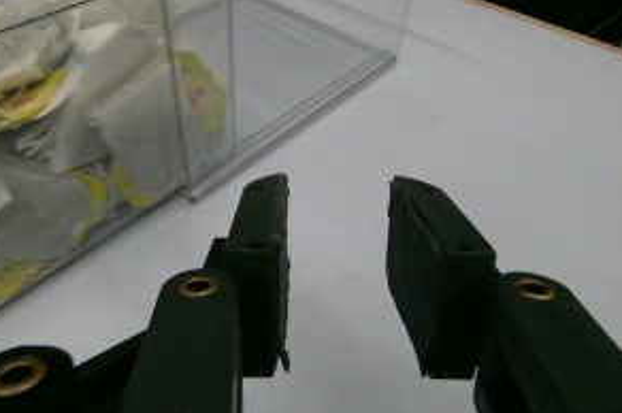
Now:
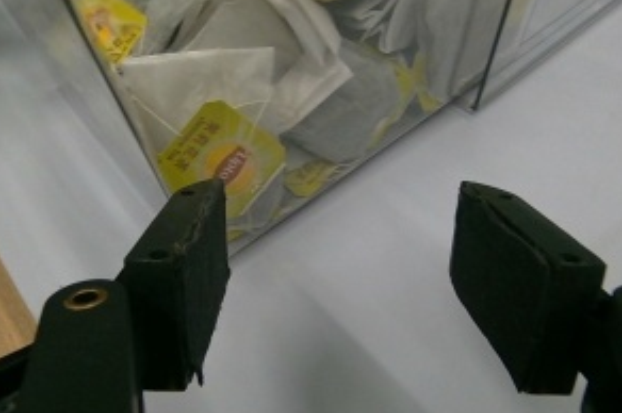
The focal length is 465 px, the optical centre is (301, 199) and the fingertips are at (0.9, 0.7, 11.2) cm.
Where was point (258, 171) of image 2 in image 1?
out of view
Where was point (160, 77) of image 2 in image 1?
out of view
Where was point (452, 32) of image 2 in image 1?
[136, 147]
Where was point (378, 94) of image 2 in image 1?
[63, 205]
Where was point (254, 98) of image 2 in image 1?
out of view
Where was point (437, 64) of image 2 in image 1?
[131, 172]
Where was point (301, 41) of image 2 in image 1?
out of view
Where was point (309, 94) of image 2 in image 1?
out of view
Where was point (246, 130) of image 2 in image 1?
out of view
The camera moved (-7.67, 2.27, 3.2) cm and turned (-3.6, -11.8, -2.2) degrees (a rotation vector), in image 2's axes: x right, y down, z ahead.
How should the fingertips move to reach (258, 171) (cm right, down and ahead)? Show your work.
Match in image 1: out of view, so can't triangulate
Depth by eye ≈ 13.9 cm
Right of the camera = (x - centre x) * depth / focal length = (258 - 301) * 13.9 / 465 = -1.3 cm
Down from the camera = (y - centre y) * depth / focal length = (171 - 199) * 13.9 / 465 = -0.8 cm
From the fingertips = (right, down, depth) - fingertips = (-1.3, -0.8, 13.9) - (0.9, 0.7, 11.2) = (-2.2, -1.5, 2.7) cm
Between the fingers? no
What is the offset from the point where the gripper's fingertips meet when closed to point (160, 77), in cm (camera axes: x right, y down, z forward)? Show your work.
Match in image 1: out of view, so can't triangulate
Depth by eye ≈ 11.8 cm
Right of the camera = (x - centre x) * depth / focal length = (160 - 301) * 11.8 / 465 = -3.6 cm
Down from the camera = (y - centre y) * depth / focal length = (77 - 199) * 11.8 / 465 = -3.1 cm
From the fingertips = (right, down, depth) - fingertips = (-3.6, -3.1, 11.8) - (0.9, 0.7, 11.2) = (-4.5, -3.8, 0.6) cm
Between the fingers? no
